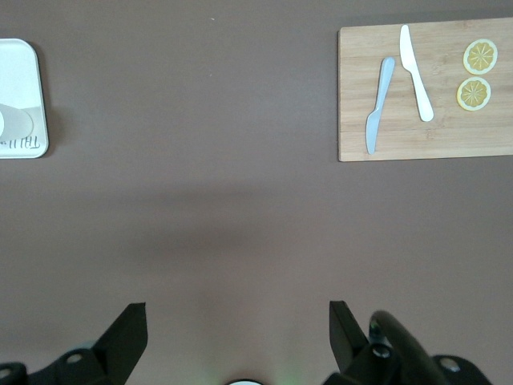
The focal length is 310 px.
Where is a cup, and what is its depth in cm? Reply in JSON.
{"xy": [17, 124], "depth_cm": 57.1}
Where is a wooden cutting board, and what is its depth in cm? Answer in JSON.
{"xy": [458, 132], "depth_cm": 57.3}
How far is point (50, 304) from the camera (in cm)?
67.1
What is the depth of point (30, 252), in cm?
65.3
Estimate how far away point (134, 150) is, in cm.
61.0
